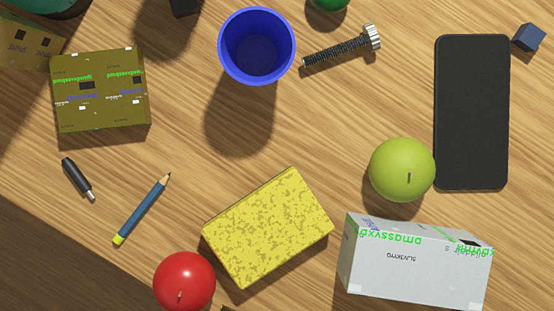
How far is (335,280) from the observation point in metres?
0.629

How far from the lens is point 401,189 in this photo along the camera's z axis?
564 millimetres

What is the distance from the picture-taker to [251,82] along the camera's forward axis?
50.6 centimetres

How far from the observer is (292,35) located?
1.653 ft

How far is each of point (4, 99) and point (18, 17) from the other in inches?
3.96

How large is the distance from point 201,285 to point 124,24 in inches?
10.64

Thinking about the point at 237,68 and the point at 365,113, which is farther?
the point at 365,113

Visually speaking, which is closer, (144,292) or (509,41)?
(509,41)

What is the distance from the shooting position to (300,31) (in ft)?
1.982

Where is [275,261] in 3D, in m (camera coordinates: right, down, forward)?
(-0.002, 0.105, 0.589)

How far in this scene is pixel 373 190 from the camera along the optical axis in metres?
0.621

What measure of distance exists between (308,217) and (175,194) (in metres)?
0.140

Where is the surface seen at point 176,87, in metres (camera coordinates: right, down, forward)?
(-0.102, -0.069, 0.605)

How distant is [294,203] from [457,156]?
0.177 meters

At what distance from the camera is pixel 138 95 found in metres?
0.576

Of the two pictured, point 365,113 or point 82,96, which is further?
point 365,113

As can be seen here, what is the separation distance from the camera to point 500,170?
0.615 meters
